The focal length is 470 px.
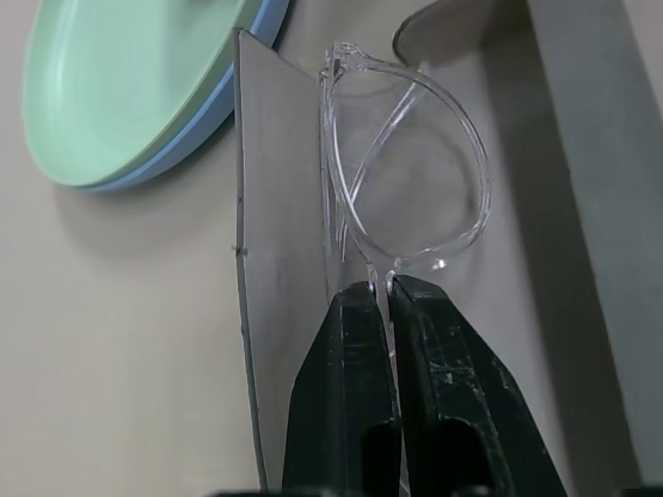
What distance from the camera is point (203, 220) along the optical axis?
187mm

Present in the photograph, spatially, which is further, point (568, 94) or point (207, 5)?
point (207, 5)

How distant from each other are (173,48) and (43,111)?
0.09 metres

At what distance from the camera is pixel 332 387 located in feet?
0.21

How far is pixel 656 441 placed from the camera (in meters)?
0.08

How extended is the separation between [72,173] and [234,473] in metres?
0.16

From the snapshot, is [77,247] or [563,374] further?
[77,247]

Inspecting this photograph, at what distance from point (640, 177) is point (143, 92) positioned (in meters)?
0.22

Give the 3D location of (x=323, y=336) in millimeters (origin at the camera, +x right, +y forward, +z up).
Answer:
(-1, 75, -14)

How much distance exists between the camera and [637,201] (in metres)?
0.09

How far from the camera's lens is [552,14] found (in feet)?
0.32

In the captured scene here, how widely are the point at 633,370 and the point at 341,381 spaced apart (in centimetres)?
5.3

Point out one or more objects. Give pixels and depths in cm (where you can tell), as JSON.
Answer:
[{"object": "clear glasses", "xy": [418, 194]}, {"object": "light blue plate", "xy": [197, 130], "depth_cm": 18.5}]

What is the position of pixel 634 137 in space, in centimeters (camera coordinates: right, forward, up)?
(5.7, 8.8, 2.1)

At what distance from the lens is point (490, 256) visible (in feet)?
0.40

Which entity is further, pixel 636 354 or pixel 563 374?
pixel 563 374

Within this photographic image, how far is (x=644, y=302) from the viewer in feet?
0.27

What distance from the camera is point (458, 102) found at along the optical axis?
0.14 m
